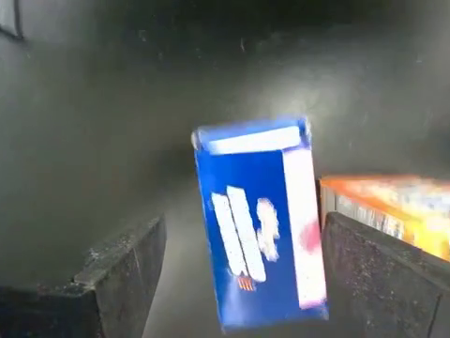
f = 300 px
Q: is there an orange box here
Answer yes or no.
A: yes
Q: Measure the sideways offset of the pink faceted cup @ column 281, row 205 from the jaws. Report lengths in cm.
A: not visible
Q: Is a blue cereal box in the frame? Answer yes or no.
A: yes
